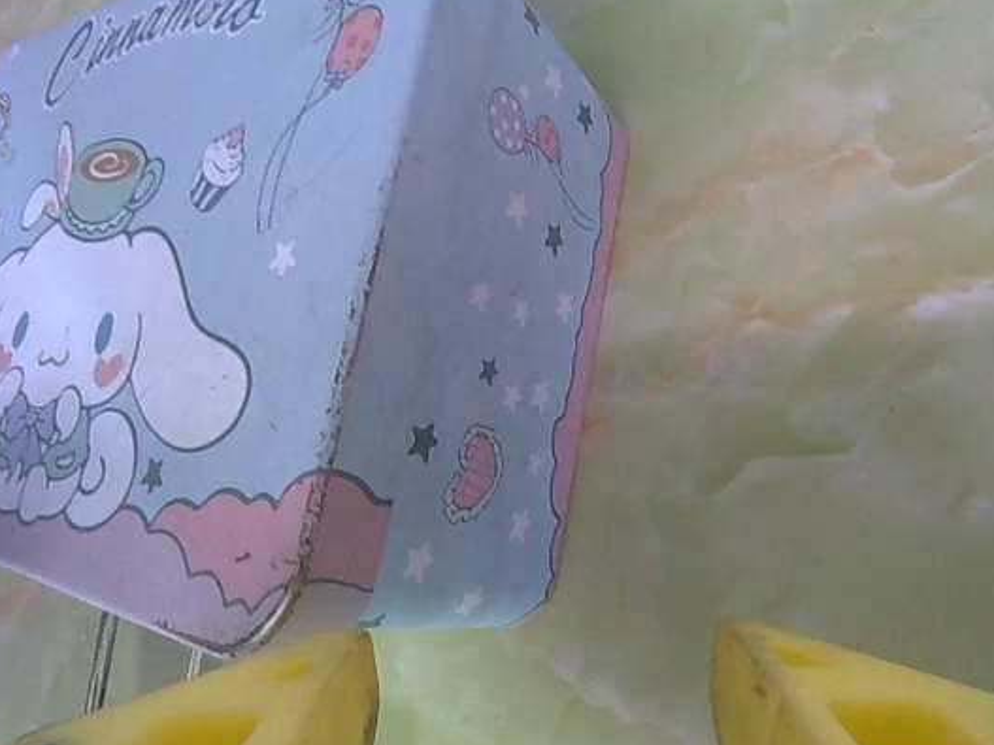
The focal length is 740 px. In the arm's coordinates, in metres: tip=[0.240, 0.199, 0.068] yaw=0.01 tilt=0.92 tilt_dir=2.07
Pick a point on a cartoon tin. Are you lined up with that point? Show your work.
Cartoon tin: at (204, 297)
Where the gripper would land if it went straight down: (701, 649)
Error right in the picture ≈ -0.053 m
Error up in the picture ≈ 0.058 m
Picture right, in the arm's axes = (cos(yaw), sin(yaw)) = (cos(0.01), sin(0.01)) = (1.000, 0.010)
Picture up, in the arm's axes = (-sin(yaw), cos(yaw)) = (-0.010, 1.000)
Move = error right × picture right + error up × picture up = -0.053 × (1.000, 0.010) + 0.058 × (-0.010, 1.000) = (-0.054, 0.057) m
Goal = tip + move = (0.240, 0.199) + (-0.054, 0.057) = (0.186, 0.256) m
Length of the move = √((-0.054)² + 0.057²) = 0.079 m
Lined up (within 0.02 m)? 0.079 ≥ 0.02, so no
